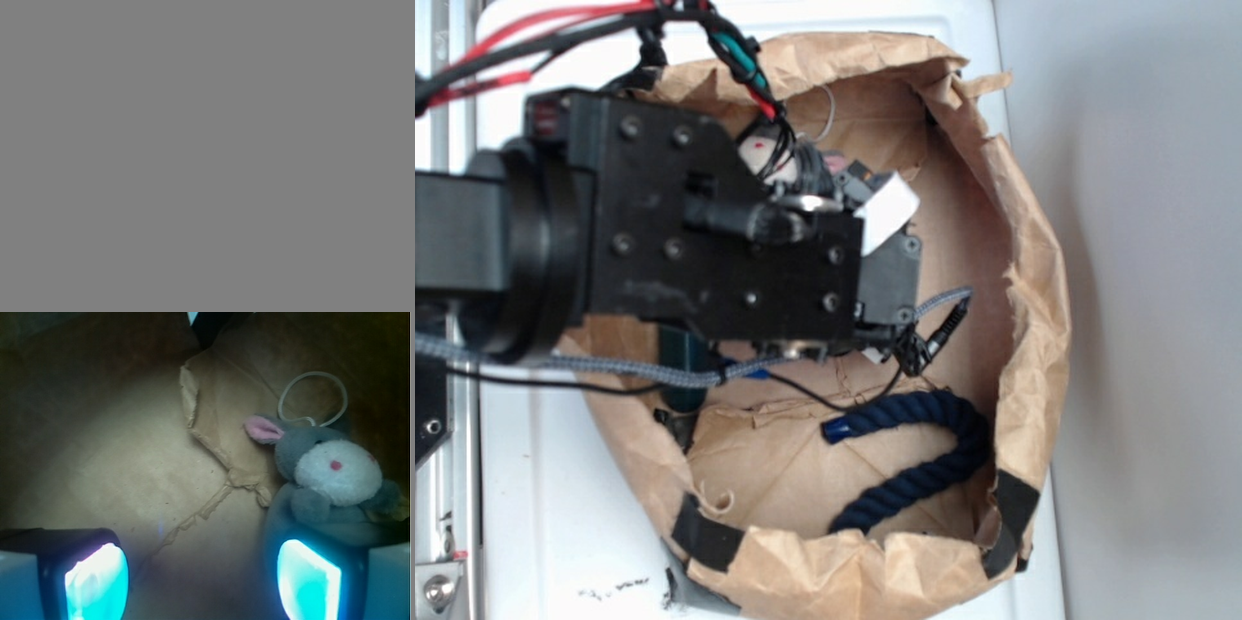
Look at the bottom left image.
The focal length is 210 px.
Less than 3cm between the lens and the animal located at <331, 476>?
No.

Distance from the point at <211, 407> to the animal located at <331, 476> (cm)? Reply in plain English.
Roughly 6.6cm.

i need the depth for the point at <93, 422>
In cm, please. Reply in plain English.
Depth: 10.9cm.

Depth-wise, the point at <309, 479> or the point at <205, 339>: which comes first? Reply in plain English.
The point at <309, 479> is closer to the camera.

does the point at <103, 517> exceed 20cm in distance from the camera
No.

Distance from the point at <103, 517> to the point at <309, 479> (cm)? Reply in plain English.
Approximately 9.4cm.

